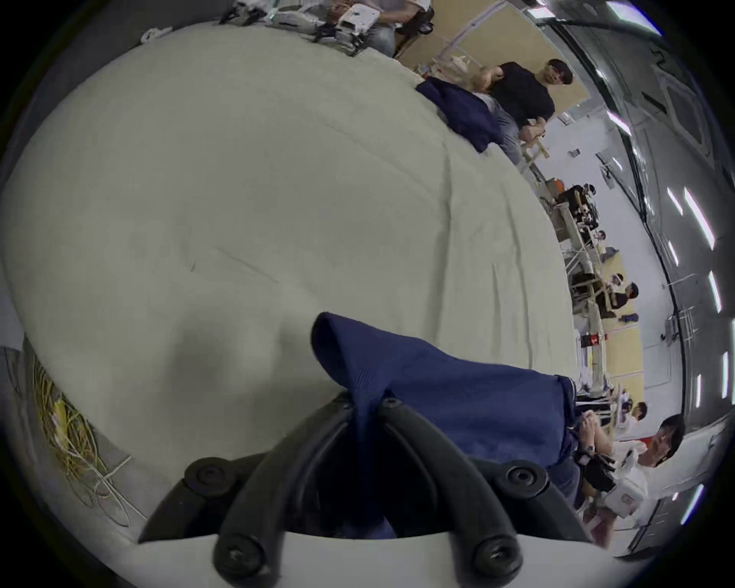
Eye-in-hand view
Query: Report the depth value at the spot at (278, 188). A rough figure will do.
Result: 182 mm
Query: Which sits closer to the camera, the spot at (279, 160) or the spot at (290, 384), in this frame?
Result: The spot at (290, 384)
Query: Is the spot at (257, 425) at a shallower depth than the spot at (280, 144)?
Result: Yes
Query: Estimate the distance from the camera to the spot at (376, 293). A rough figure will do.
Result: 204 mm
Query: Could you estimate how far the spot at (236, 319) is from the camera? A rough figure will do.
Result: 143 mm
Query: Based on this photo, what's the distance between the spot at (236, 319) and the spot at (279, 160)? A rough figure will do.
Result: 166 mm
